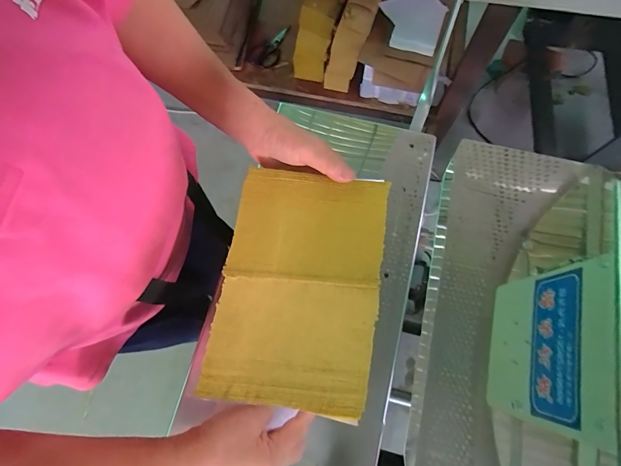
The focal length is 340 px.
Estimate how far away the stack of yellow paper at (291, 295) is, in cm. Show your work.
Opposite edges: (320, 175), (280, 407)
Physical span: about 24.2 cm
Span in the image = sqrt((320 - 280)^2 + (407 - 175)^2) = 235 px
Depth = focal length * physical span / span in the image = 340 * 24.2 / 235 = 35.0 cm
